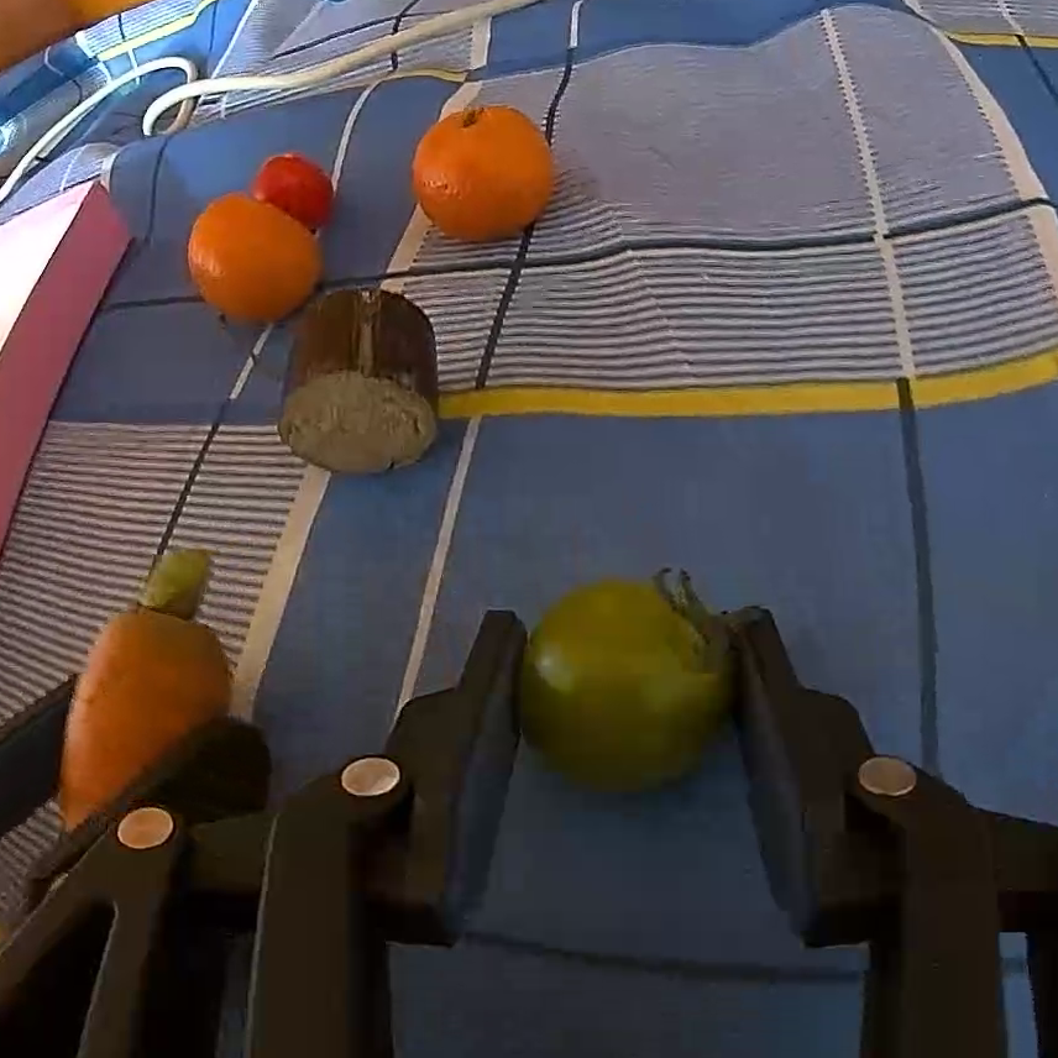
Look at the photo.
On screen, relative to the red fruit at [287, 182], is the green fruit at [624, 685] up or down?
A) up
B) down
B

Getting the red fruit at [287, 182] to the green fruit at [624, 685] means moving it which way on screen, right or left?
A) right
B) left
A

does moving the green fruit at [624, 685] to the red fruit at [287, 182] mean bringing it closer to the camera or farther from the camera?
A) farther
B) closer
A

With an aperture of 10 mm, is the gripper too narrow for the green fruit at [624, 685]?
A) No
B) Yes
B

